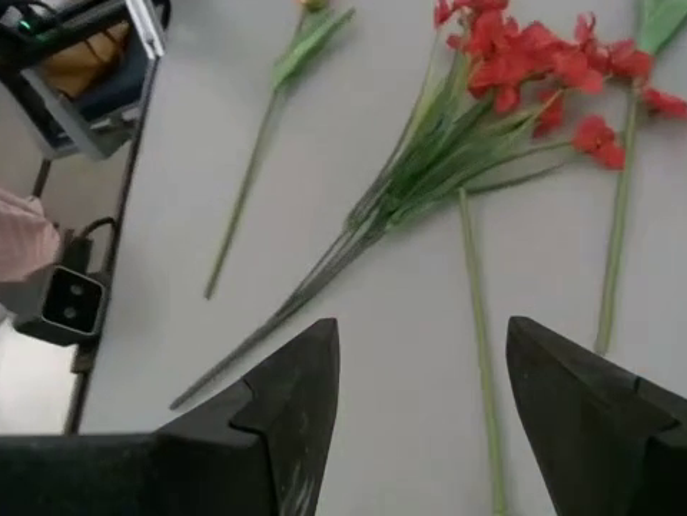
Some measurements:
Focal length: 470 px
[request] If this image were displayed mirrored, would the leaf @ (x=661, y=23) show up on the right or left half?
[reply] Left.
[request] In the camera image, if the gripper moves a little to the left, is it moving away from or toward the leaf @ (x=661, y=23)?
[reply] Away from.
[request] Which of the leaf @ (x=661, y=23) or the stem @ (x=474, y=267) would a wiper moving upward from the image's bottom border reach sooner?
[reply] The stem.
